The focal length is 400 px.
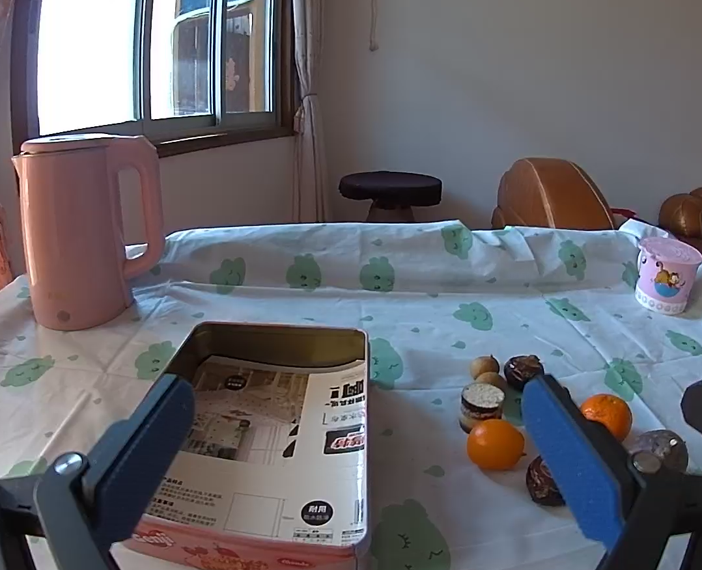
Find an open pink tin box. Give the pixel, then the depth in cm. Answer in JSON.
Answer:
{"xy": [277, 438], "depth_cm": 26.9}

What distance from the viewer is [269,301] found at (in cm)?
45.6

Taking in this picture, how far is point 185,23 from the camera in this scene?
4.649 feet

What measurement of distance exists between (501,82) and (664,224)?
142.4cm

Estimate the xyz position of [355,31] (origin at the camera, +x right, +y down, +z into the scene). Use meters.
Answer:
(0.023, -1.698, 2.286)

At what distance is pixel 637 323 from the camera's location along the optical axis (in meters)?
0.405

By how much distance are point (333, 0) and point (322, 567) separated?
2.941m

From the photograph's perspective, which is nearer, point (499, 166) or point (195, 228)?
point (195, 228)

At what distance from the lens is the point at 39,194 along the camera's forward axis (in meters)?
0.324

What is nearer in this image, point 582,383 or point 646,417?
point 646,417

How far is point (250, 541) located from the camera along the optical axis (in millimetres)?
147

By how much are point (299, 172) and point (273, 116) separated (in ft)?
1.319

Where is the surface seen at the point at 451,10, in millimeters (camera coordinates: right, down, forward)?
(648, -1767, 2063)

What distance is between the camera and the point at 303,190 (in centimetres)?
246.4

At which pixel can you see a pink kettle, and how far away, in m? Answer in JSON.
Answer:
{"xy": [85, 230], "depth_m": 0.369}

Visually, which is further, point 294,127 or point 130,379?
point 294,127

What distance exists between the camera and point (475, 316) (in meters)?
0.439

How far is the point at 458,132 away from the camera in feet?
7.810

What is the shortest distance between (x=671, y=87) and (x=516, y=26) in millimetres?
1172
